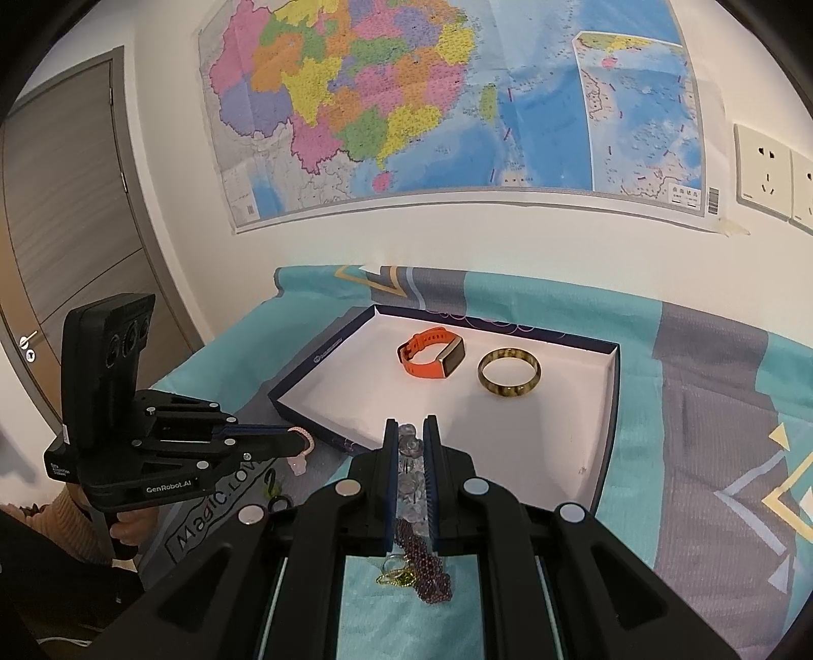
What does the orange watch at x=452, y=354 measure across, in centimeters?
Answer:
6.4 cm
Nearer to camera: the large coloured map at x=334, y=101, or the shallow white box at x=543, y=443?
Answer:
the shallow white box
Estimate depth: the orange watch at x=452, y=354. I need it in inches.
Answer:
11.9 in
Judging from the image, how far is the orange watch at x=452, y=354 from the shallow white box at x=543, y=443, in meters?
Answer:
0.123 m
